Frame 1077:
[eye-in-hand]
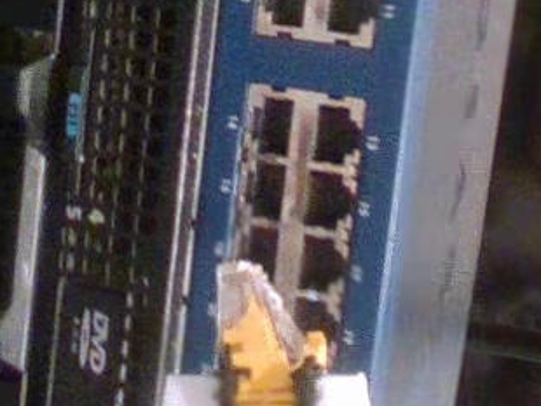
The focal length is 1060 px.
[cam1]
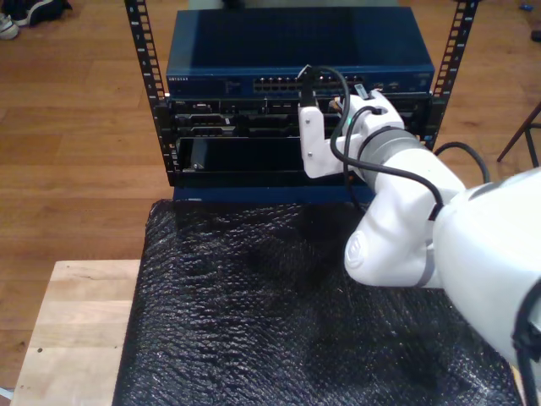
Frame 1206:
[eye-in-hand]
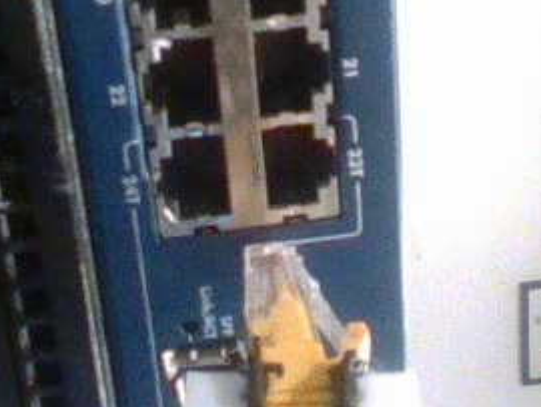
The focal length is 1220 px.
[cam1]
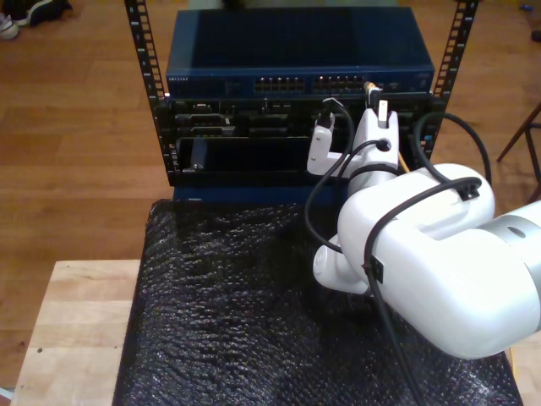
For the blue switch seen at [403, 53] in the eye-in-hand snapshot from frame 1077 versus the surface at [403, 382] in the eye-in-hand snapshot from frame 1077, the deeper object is the surface at [403, 382] in the eye-in-hand snapshot from frame 1077.
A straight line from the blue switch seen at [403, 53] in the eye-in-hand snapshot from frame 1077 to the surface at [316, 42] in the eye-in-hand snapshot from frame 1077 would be 19 millimetres long.
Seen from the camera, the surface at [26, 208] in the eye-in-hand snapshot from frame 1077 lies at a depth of 232 millimetres.
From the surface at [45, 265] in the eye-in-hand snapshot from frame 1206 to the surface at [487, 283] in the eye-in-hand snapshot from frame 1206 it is 3766 millimetres.
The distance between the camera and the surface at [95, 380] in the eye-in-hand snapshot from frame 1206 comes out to 166 millimetres.
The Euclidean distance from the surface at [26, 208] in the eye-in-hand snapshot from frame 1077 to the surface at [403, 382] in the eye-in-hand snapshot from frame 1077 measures 104 millimetres.
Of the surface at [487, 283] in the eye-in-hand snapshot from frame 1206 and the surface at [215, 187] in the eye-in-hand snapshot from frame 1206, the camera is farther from the surface at [487, 283] in the eye-in-hand snapshot from frame 1206.
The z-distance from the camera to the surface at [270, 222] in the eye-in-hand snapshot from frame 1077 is 232 millimetres.
